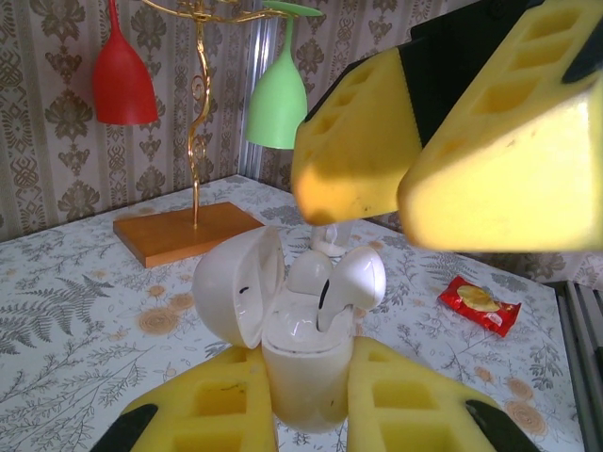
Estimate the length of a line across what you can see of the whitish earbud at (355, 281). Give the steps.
True size ~ 1.8 cm
Endpoints: (319, 300), (383, 268)
Size in the image = sqrt((383 - 319)**2 + (300 - 268)**2) = 72 px
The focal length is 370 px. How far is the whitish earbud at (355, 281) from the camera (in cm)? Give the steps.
Depth = focal length * true size / size in the image = 370 * 1.8 / 72 = 9.2 cm
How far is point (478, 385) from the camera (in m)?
0.400
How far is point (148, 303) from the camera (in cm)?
43.2
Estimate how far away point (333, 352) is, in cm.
7.8
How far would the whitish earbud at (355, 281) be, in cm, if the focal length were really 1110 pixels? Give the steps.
Depth = focal length * true size / size in the image = 1110 * 1.8 / 72 = 27.8 cm
